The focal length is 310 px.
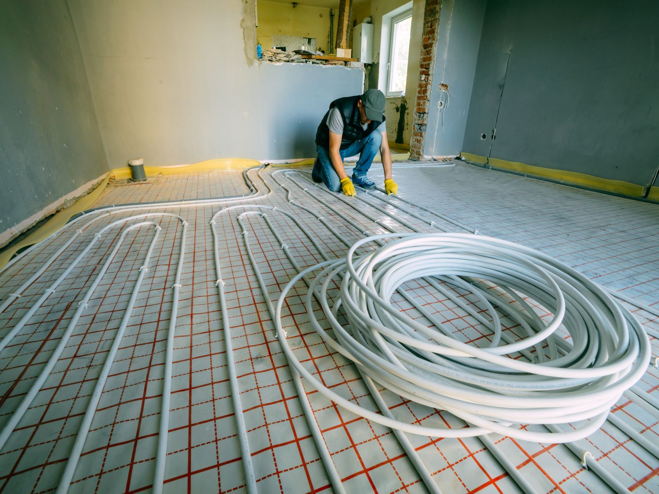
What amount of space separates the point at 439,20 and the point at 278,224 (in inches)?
163

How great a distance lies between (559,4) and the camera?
3660 mm

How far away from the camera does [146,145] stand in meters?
3.79

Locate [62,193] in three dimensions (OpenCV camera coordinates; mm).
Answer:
(-2290, -462, 2603)

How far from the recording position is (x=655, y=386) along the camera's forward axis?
107 centimetres

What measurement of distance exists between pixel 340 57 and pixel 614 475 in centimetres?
490

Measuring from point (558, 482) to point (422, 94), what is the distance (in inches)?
202

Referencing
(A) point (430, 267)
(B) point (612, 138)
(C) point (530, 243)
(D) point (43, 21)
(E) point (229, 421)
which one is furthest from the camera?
(B) point (612, 138)

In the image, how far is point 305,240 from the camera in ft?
6.74

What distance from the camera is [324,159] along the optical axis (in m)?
3.27

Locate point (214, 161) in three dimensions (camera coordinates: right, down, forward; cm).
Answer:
(-157, -115, 416)

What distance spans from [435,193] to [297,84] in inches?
97.7

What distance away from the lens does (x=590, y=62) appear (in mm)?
3473

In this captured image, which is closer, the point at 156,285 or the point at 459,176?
the point at 156,285

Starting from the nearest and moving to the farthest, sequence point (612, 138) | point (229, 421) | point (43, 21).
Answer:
point (229, 421) → point (43, 21) → point (612, 138)

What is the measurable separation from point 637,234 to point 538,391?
2285mm

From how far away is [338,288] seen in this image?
1538 mm

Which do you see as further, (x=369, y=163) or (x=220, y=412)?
(x=369, y=163)

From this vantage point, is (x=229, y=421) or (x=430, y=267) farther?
(x=430, y=267)

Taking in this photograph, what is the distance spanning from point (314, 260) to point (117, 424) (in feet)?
3.78

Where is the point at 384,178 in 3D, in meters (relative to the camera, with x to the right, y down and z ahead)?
(0.64, -0.80, 3.63)

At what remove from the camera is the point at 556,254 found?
1956mm

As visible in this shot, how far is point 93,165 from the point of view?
3.24 metres
